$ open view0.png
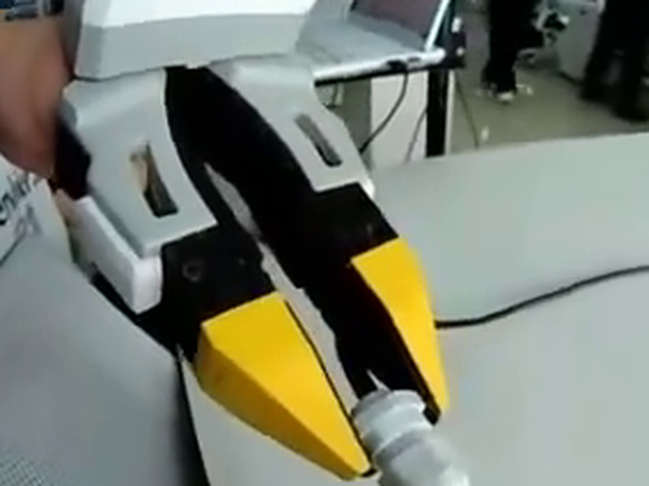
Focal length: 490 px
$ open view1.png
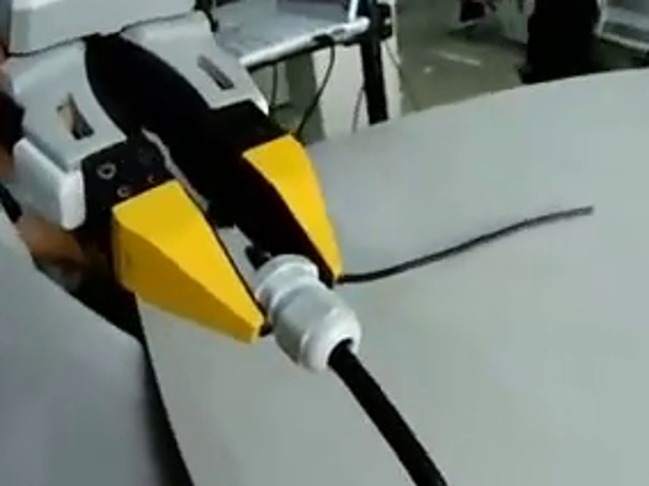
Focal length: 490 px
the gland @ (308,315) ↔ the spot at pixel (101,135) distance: 83 millimeters
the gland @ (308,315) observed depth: 115 millimeters
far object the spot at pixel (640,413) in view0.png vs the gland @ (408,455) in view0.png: the spot at pixel (640,413) in view0.png
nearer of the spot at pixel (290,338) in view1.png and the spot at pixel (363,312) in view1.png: the spot at pixel (290,338) in view1.png
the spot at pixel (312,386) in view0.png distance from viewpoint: 107 millimeters
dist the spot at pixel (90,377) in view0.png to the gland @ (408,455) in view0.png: 266 millimeters
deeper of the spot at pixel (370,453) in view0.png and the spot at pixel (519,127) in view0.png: the spot at pixel (519,127) in view0.png
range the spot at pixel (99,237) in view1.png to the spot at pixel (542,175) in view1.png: 458 millimeters
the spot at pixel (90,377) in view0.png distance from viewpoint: 294 millimeters
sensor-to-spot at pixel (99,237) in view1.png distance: 132 millimeters
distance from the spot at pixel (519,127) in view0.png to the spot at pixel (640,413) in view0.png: 2735 millimeters
